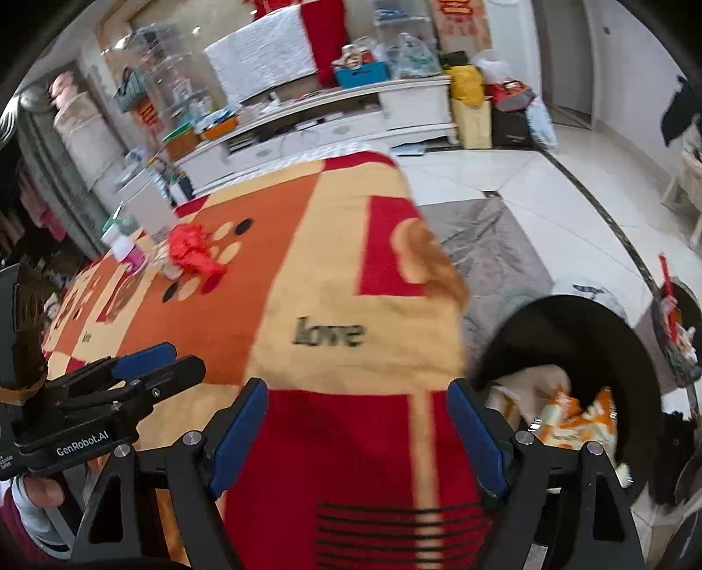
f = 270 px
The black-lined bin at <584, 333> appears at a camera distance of 0.188 m.
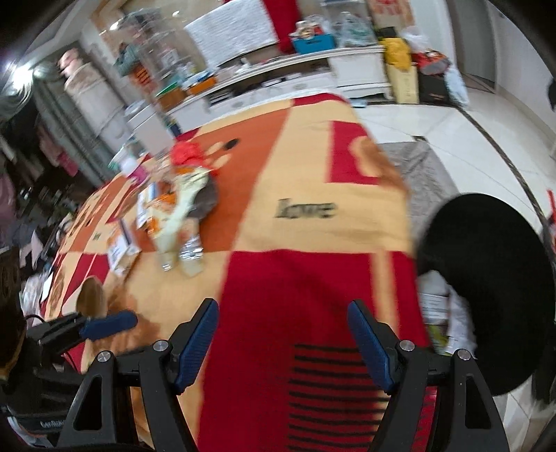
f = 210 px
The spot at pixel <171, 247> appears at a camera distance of 0.202 m.
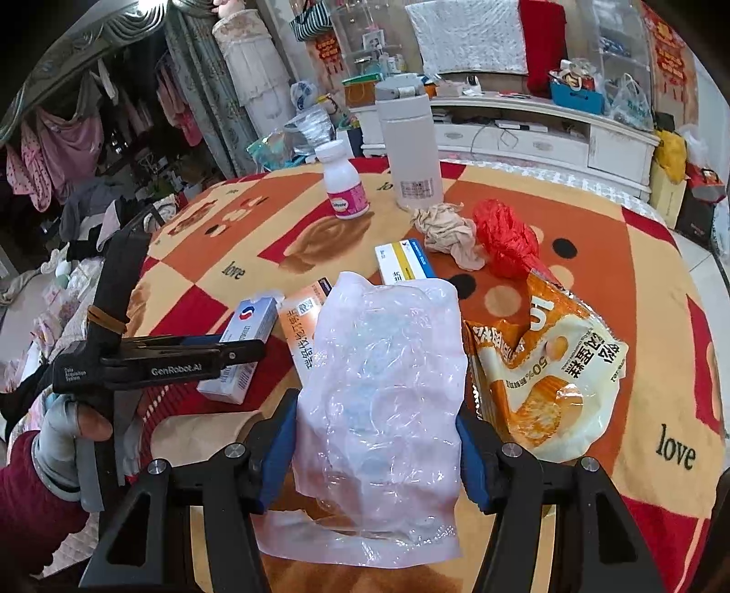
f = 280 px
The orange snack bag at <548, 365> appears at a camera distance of 0.144 m.
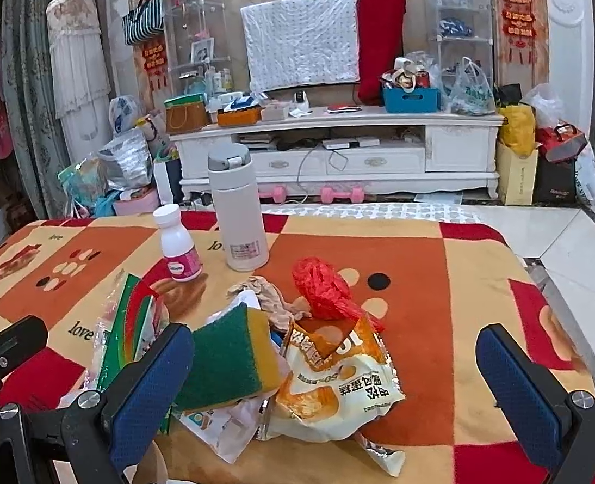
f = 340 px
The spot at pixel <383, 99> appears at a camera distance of 1.797 m.
